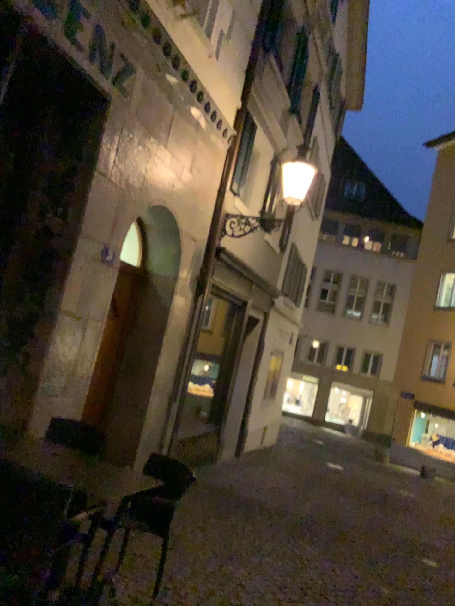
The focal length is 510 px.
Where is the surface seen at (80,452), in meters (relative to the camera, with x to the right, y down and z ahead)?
(-1.06, 1.13, 3.68)

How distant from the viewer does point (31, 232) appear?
4285mm

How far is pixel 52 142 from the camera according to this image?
14.4 feet

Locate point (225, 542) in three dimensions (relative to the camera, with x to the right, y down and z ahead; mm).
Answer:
(-14, 2180, 4492)

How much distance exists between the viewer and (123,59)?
4.42m

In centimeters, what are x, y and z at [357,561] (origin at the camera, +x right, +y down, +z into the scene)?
(116, 234, 448)

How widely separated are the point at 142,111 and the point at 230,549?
4035 millimetres

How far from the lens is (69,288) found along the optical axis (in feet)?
13.9

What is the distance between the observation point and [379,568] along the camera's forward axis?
14.4 ft

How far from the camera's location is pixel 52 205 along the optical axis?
14.1 ft

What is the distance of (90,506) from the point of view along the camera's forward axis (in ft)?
9.29

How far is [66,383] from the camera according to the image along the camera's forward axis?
445 centimetres

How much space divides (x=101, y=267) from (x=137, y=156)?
1.15 metres

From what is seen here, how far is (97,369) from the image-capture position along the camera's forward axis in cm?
485
